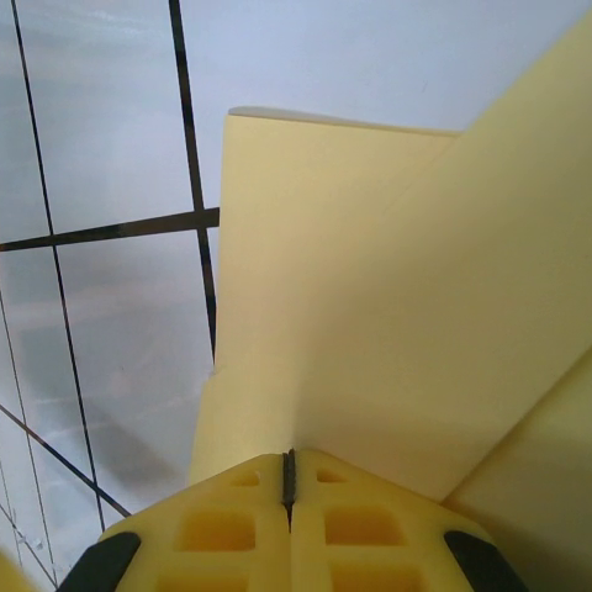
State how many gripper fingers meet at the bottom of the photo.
Two gripper fingers meet there.
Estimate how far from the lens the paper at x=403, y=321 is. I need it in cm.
7.2 centimetres.
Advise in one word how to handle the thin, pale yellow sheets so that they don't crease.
Gently
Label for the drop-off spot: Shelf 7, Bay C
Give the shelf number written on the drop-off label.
Shelf 7
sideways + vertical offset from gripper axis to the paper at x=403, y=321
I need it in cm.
Right by 1.6 centimetres, up by 3.8 centimetres.
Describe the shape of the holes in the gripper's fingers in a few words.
Roughly rectangular, with rounded corners
